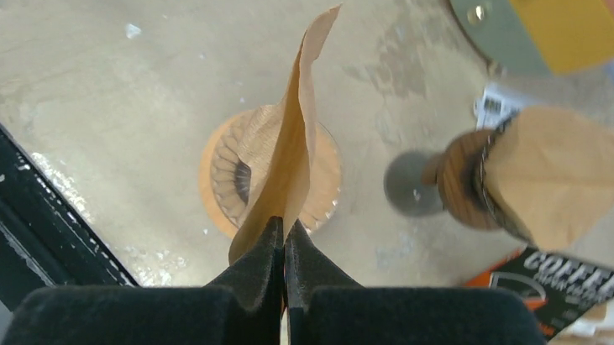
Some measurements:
breadth of the brown paper coffee filter @ (556, 175): 9cm.
distance from camera to the brown paper coffee filter @ (556, 175): 28cm.
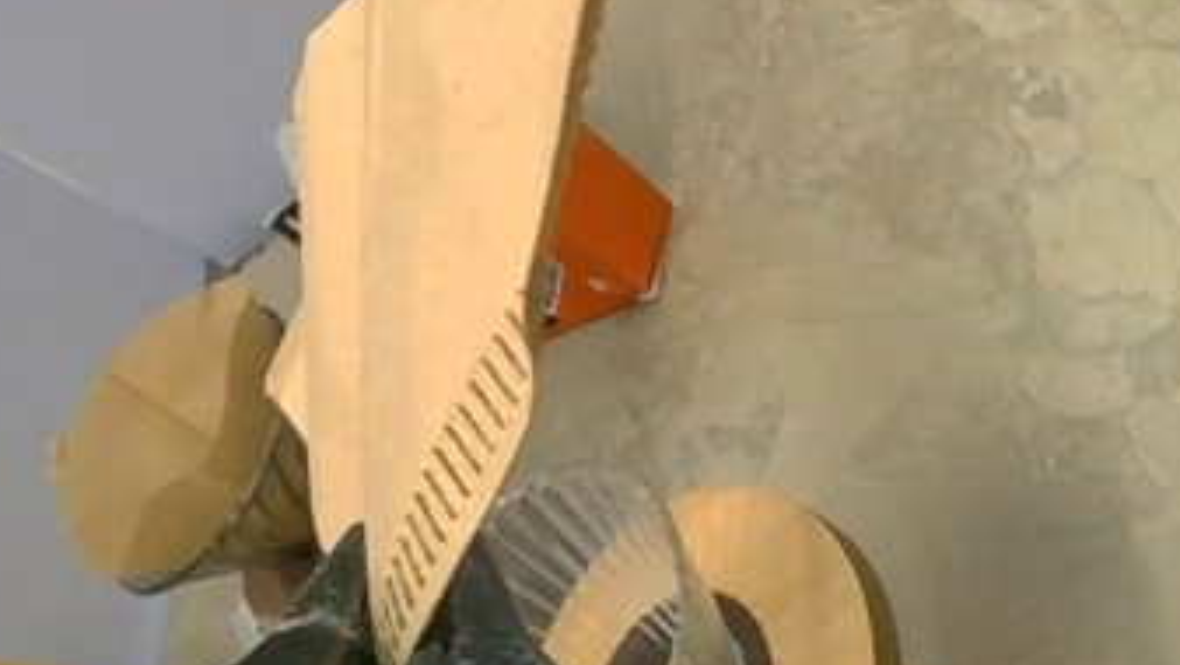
breadth of the tan paper @ (162, 449): 10cm.
distance from camera to the tan paper @ (162, 449): 51cm.
